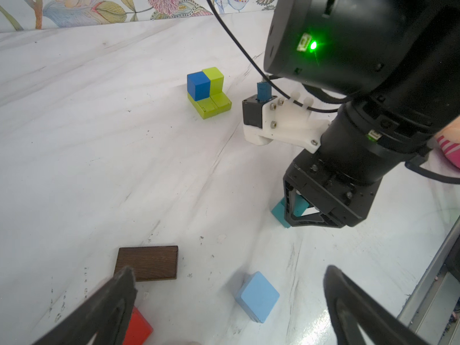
On a slide of this picture viewed from its reverse side, which way from the red block at pixel column 137, row 328 is the light-blue cube at pixel column 256, row 295, left or right?
Left.
If the photo is rotated 180 degrees, on which side of the light-blue cube at pixel column 256, row 295 does the red block at pixel column 137, row 328 appear, right or left?
Right.
If the only one of the started wood block tower at pixel column 208, row 90 and the red block at pixel column 137, row 328 left unmoved is the one nearest the lens, is the red block at pixel column 137, row 328 left unmoved?
Yes.
With two side-by-side cameras at this spot, which would have the smaller pixel offset between views: the red block at pixel column 137, row 328 or the started wood block tower at pixel column 208, row 90?
The started wood block tower.
